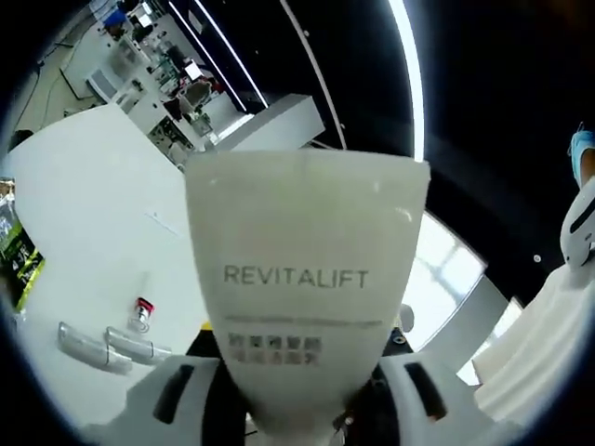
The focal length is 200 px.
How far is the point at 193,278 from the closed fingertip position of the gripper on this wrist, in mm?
494

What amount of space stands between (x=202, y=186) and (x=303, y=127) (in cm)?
330.7

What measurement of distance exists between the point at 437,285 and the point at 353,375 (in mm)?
2656

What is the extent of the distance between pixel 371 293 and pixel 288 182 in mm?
32

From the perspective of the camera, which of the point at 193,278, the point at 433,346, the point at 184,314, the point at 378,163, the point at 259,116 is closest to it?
the point at 378,163

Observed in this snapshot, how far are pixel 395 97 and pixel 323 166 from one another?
2.527 m

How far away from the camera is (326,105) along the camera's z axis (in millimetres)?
2826

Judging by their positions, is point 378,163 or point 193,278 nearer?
point 378,163

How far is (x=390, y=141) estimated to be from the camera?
240.3 centimetres

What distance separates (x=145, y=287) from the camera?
29.8 cm

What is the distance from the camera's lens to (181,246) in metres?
0.545

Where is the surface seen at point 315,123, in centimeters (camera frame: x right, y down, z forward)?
(24.8, -170.0, 300.7)

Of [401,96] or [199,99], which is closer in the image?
[401,96]

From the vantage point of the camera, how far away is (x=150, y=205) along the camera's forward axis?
49.5 cm

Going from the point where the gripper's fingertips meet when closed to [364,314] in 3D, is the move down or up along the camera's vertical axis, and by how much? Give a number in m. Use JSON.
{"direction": "up", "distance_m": 0.027}

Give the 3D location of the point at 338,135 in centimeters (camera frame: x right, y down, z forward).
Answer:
(66.8, -156.2, 317.5)

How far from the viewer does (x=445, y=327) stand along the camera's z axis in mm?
1620

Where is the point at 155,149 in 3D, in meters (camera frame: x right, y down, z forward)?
(-0.765, -0.393, 0.769)

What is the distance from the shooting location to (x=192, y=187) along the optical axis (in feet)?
0.127

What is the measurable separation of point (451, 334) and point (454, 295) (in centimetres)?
50.8

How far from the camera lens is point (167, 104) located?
1.555m

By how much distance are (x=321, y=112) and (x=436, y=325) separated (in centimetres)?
372.7

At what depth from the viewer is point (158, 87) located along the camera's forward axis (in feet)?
5.753

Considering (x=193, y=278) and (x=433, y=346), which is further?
(x=433, y=346)

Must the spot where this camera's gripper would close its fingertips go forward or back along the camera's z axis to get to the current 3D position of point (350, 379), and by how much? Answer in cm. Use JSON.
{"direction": "back", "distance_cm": 7.4}

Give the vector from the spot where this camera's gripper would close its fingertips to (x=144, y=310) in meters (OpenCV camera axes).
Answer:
(-0.270, 0.102, 0.111)

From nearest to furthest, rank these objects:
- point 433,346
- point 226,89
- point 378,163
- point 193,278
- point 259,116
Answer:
point 378,163 < point 193,278 < point 433,346 < point 259,116 < point 226,89
